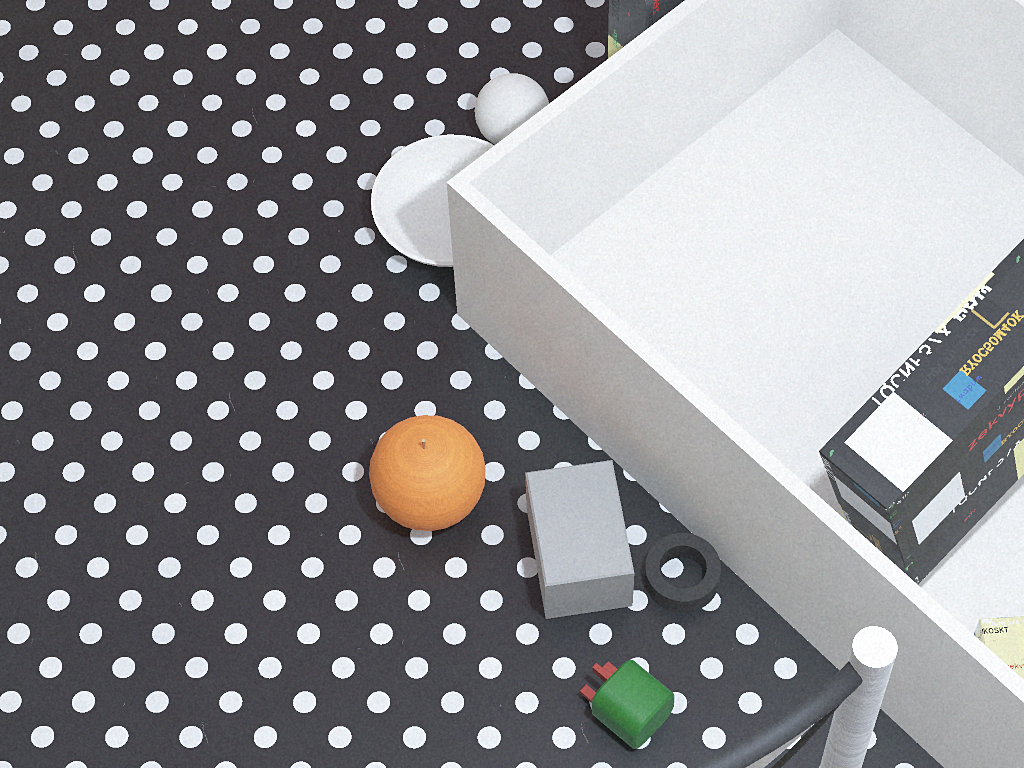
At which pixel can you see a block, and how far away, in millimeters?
[579, 539], 1544 millimeters

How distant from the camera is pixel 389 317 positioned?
1698mm

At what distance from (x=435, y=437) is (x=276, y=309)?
0.672ft

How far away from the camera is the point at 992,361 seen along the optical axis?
1.405 m

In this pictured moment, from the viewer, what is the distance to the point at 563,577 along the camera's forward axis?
1531mm

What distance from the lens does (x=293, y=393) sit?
65.69 inches

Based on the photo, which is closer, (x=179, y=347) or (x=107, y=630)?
(x=107, y=630)

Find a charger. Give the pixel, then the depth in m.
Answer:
(629, 701), 1.505 m

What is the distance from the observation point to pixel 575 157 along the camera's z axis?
5.376 feet

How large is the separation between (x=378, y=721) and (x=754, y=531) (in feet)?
0.917

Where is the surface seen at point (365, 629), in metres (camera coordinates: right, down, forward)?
(-0.099, 0.167, 1.576)

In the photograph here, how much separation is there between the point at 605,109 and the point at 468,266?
5.73 inches

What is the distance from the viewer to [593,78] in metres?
1.590

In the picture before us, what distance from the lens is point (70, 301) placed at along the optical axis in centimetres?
171.1

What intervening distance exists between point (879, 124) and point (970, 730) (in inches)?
20.67

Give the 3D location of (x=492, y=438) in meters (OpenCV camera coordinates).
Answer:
(-0.014, 0.039, 1.647)

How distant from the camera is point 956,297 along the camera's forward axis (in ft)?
5.552

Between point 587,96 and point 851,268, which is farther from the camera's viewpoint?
point 851,268

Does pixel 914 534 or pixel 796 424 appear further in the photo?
pixel 796 424
